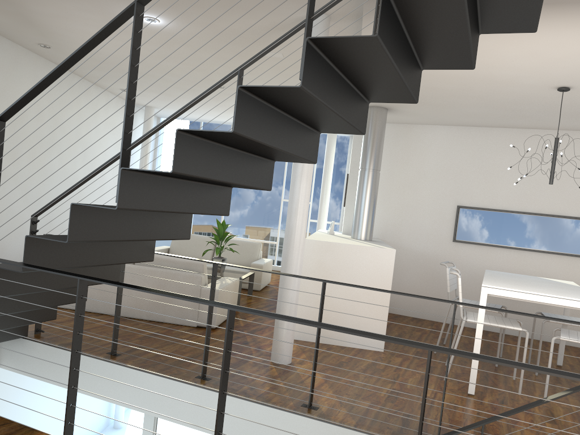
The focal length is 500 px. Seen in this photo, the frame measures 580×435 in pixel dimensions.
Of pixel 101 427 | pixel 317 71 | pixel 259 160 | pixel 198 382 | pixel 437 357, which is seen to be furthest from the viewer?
pixel 101 427

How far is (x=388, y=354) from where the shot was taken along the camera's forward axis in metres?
4.05

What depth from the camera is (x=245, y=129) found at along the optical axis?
6.24ft

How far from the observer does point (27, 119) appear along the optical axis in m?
5.30

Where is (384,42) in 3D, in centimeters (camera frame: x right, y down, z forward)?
(32, -64, 171)

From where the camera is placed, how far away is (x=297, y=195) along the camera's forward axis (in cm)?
343

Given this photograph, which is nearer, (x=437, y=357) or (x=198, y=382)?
(x=198, y=382)

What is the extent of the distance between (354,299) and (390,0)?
2.76m

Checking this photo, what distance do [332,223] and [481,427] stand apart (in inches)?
123

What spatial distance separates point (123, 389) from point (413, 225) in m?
3.74

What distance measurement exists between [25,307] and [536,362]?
3.97 metres

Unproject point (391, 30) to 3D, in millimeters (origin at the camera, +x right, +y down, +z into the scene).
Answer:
(358, -709, 1778)

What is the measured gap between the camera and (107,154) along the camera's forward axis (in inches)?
280

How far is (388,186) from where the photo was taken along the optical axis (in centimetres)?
587

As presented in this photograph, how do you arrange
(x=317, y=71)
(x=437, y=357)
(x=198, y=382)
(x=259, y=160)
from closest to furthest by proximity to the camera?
(x=317, y=71), (x=259, y=160), (x=198, y=382), (x=437, y=357)

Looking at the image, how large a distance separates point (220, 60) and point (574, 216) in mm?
3891

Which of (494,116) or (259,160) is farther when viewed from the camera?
(494,116)

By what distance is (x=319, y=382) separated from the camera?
3192mm

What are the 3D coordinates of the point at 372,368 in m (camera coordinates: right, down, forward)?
(0.60, 0.99, 3.62)

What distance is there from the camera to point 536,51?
3.07 metres

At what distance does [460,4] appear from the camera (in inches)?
66.8

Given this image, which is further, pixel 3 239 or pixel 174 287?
pixel 3 239

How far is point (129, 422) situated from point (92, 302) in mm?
4781
